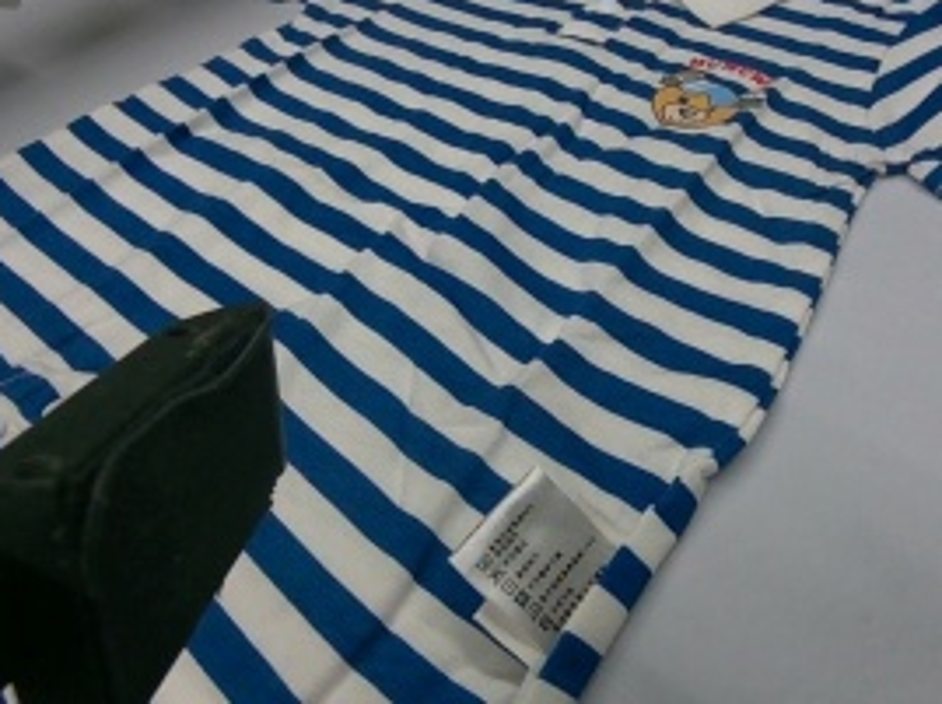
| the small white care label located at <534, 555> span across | 0.028 meters. |
